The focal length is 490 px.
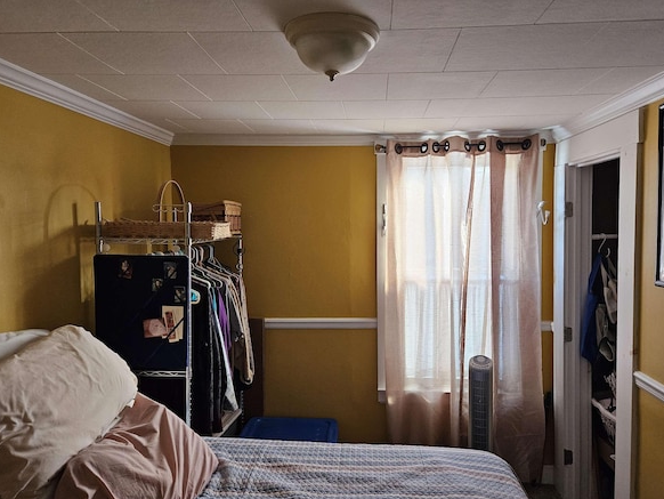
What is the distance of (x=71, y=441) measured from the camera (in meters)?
1.50

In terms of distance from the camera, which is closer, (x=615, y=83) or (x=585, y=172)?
(x=615, y=83)

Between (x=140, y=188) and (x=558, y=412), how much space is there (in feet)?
9.95

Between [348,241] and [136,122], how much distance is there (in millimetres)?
1538

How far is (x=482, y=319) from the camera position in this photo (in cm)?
331

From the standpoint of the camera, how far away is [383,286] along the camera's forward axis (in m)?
3.43

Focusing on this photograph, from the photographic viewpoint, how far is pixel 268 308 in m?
3.52

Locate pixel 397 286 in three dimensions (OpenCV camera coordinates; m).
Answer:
(0.45, 0.25, 3.35)

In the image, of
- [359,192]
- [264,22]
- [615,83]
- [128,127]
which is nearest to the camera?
[264,22]

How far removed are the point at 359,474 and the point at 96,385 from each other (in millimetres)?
1027

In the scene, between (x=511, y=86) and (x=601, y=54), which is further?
(x=511, y=86)

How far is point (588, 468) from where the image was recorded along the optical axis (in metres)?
3.10

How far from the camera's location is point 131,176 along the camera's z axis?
2.97 metres

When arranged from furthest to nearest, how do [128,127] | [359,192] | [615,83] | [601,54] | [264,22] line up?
[359,192]
[128,127]
[615,83]
[601,54]
[264,22]

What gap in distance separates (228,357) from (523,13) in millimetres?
2340

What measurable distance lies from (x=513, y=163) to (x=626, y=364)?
1.43 meters

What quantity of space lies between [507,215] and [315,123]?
139 cm

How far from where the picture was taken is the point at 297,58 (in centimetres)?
182

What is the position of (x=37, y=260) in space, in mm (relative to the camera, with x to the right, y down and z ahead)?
(-1275, 50, 2167)

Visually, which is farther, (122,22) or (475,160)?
(475,160)

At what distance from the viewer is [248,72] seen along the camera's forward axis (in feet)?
6.51

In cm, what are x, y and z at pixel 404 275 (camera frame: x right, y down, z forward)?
(50, 18, 336)

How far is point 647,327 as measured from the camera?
2281mm
